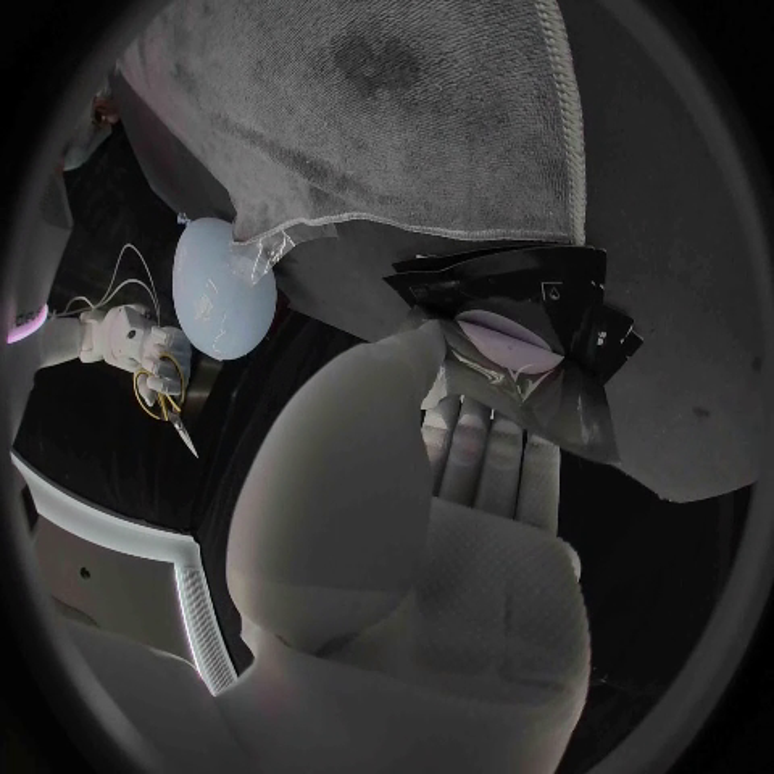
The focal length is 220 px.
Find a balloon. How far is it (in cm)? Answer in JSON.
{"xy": [221, 291], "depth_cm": 25.1}
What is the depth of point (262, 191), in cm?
16.0
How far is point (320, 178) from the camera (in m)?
0.120
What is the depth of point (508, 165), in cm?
6.2
